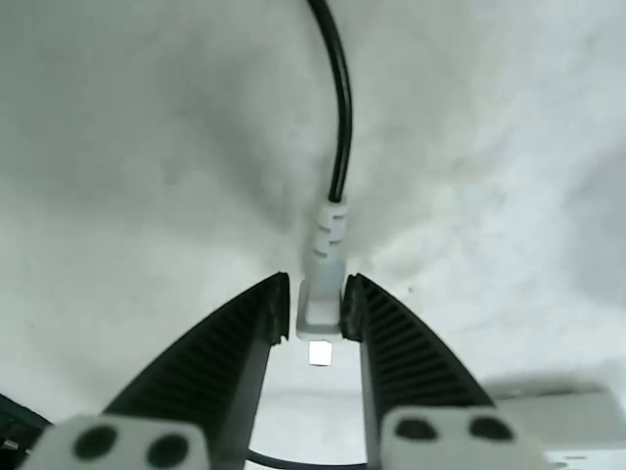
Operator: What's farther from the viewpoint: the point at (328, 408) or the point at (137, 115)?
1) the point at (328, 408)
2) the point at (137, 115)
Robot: 1)
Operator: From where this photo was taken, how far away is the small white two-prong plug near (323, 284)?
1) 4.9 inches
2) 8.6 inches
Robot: 1)
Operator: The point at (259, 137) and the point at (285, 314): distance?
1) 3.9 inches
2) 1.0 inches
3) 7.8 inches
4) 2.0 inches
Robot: 4)
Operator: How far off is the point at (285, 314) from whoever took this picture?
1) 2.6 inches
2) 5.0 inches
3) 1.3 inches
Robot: 2)
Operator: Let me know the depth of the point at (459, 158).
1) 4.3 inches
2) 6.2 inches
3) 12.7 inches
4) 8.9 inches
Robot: 1)
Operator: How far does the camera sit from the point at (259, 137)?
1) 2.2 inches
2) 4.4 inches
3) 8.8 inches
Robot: 2)
